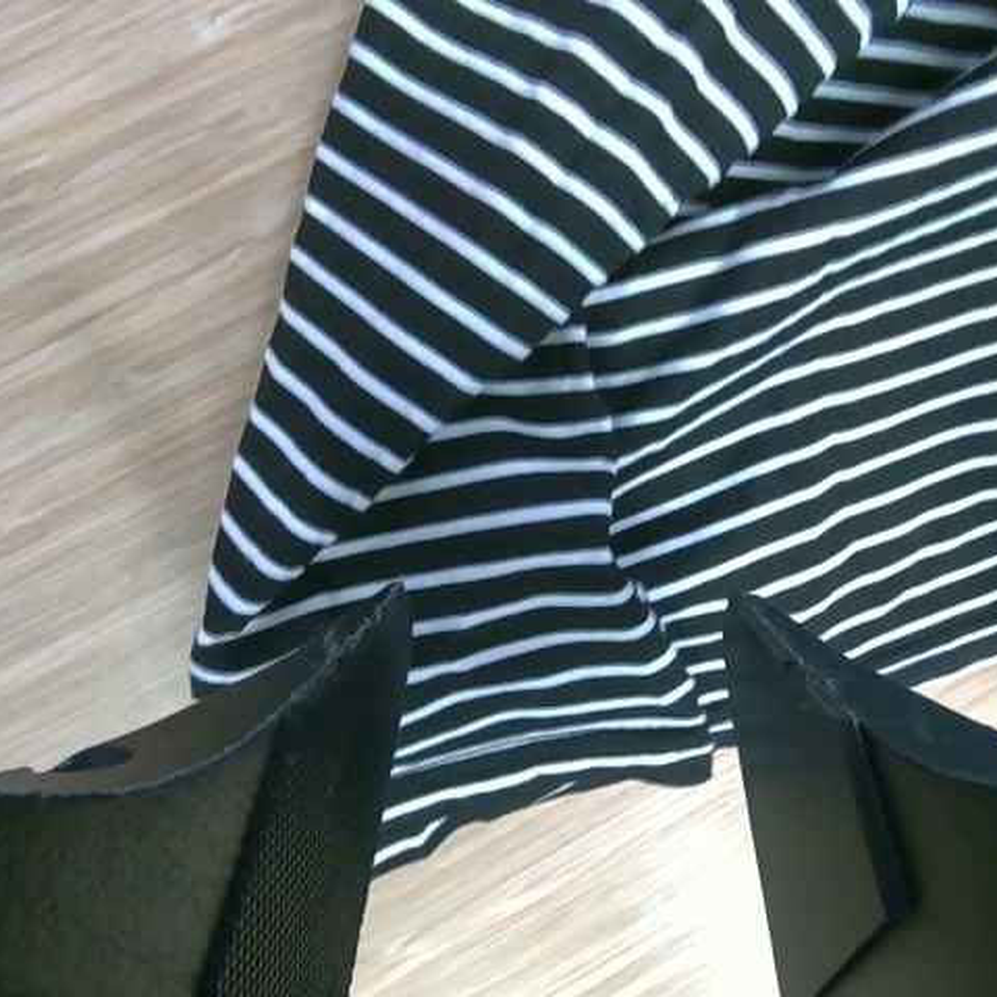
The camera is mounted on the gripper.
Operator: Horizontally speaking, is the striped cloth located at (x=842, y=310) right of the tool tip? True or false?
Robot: True.
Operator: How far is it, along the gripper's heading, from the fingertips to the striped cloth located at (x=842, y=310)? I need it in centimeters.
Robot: 7.0
